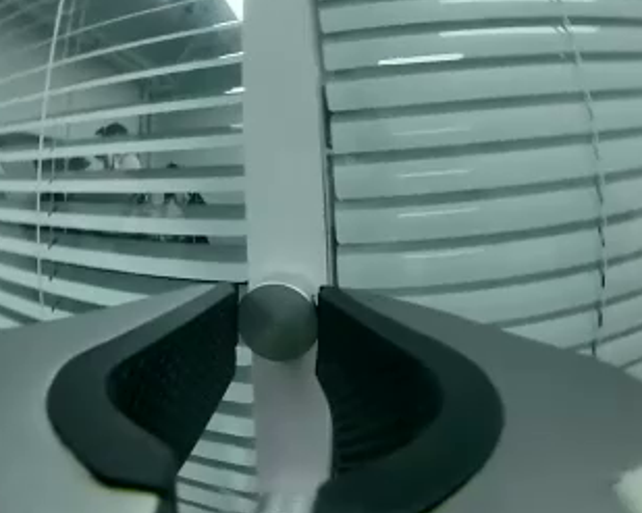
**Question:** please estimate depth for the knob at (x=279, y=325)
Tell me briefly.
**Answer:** Depth: 121 mm.

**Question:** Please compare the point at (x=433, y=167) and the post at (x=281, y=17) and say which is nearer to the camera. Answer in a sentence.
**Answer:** The post at (x=281, y=17) is closer to the camera.

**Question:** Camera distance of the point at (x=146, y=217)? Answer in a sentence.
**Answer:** The point at (x=146, y=217) sits about 163 mm away.

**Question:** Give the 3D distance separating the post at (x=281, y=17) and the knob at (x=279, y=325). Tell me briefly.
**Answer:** Approximately 125 mm.

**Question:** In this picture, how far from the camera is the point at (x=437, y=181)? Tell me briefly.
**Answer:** Maybe 145 mm.

